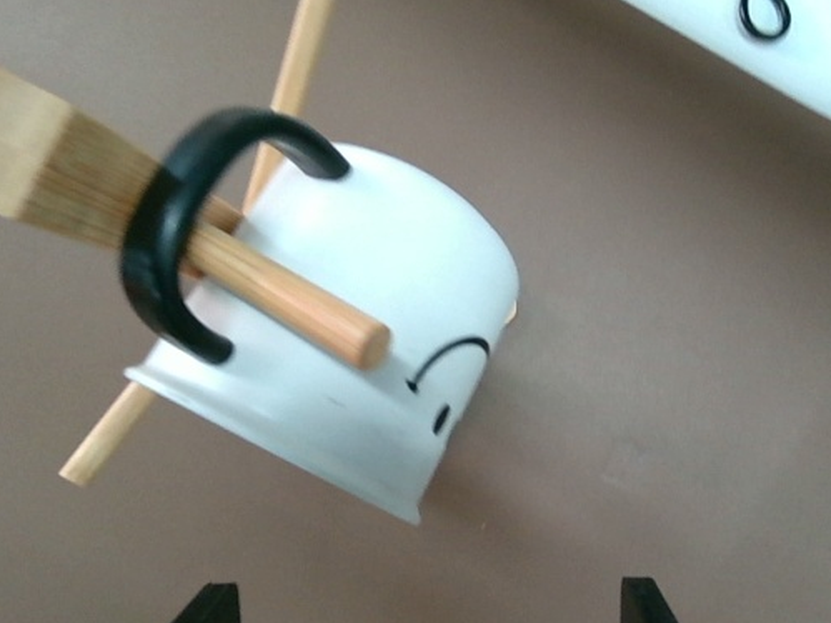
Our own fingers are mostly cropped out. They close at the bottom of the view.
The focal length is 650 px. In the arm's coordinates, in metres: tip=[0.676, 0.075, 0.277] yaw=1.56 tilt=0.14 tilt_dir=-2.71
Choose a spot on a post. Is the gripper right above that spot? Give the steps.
Post: pixel (20, 152)
Where the gripper would land: (485, 453)
Error right in the picture ≈ -0.072 m
Error up in the picture ≈ 0.099 m
Picture right, in the arm's axes = (cos(yaw), sin(yaw)) = (cos(1.56), sin(1.56)) = (0.011, 1.000)
Picture up, in the arm's axes = (-sin(yaw), cos(yaw)) = (-1.000, 0.011)
Move = error right × picture right + error up × picture up = -0.072 × (0.011, 1.000) + 0.099 × (-1.000, 0.011) = (-0.100, -0.071) m
New position = tip + move = (0.676, 0.075) + (-0.100, -0.071) = (0.576, 0.004) m
Distance to move = √((-0.100)² + (-0.071)²) = 0.123 m
Lined up (within 0.02 m)? 0.123 ≥ 0.02, so no
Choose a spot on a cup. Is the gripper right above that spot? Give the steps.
Cup: pixel (373, 252)
Where the gripper would land: (485, 453)
Error right in the picture ≈ -0.015 m
Error up in the picture ≈ 0.088 m
Picture right, in the arm's axes = (cos(yaw), sin(yaw)) = (cos(1.56), sin(1.56)) = (0.011, 1.000)
Picture up, in the arm's axes = (-sin(yaw), cos(yaw)) = (-1.000, 0.011)
Move = error right × picture right + error up × picture up = -0.015 × (0.011, 1.000) + 0.088 × (-1.000, 0.011) = (-0.088, -0.014) m
New position = tip + move = (0.676, 0.075) + (-0.088, -0.014) = (0.588, 0.061) m
Distance to move = √((-0.088)² + (-0.014)²) = 0.089 m
Lined up (within 0.02 m)? 0.089 ≥ 0.02, so no
